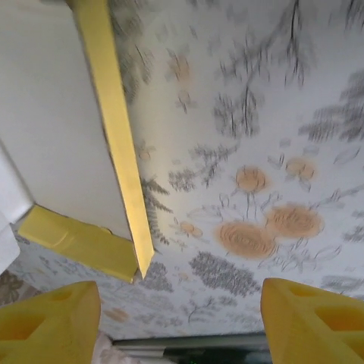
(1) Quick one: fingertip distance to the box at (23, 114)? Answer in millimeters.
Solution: The fingertips are 173 millimeters from the box at (23, 114).
